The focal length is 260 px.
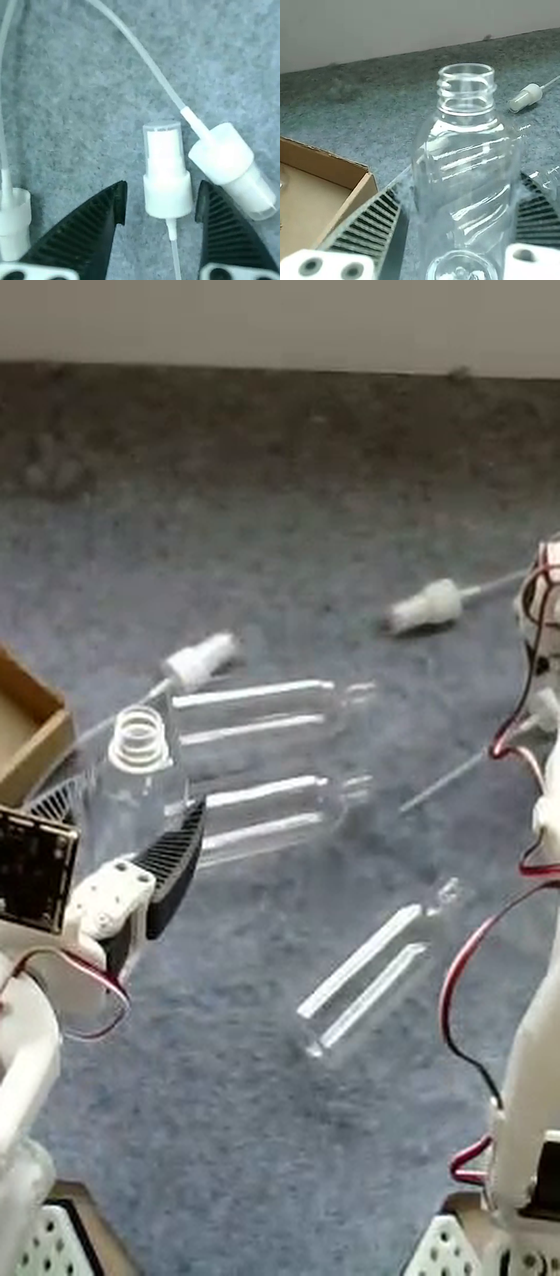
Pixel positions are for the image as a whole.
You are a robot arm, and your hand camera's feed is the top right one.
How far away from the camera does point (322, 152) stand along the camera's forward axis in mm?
234

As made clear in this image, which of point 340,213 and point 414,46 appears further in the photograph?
point 414,46

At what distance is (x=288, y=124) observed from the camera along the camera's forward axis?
1.084ft

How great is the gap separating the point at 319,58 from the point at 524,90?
0.31m

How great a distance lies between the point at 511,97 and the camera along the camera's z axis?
1.102 ft

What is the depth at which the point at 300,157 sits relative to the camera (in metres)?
0.26

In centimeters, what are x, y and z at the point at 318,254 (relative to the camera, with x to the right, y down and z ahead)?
(-3.0, 3.4, 7.9)

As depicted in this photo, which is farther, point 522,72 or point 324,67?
point 324,67

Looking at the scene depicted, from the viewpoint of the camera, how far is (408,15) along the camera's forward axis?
0.41 metres

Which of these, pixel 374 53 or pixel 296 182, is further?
pixel 374 53

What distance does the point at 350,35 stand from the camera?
0.41m

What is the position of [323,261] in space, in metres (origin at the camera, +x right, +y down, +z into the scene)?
(-0.028, 0.035, 0.077)

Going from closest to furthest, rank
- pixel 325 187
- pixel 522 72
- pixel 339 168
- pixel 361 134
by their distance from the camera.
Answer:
1. pixel 339 168
2. pixel 325 187
3. pixel 361 134
4. pixel 522 72

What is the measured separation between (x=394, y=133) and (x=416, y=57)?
180 mm

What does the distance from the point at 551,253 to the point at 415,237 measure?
152 mm

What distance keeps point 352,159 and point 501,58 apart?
0.28m

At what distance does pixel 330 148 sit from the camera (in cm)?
29.4

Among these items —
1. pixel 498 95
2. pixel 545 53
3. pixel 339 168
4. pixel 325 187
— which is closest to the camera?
pixel 339 168

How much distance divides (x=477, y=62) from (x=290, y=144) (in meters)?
0.29

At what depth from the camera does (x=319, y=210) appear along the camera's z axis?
0.24 metres

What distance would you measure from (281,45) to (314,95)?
102 mm

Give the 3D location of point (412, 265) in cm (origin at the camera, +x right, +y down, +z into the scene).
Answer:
(-0.5, 9.4, 19.8)

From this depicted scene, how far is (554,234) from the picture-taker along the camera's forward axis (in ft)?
0.28
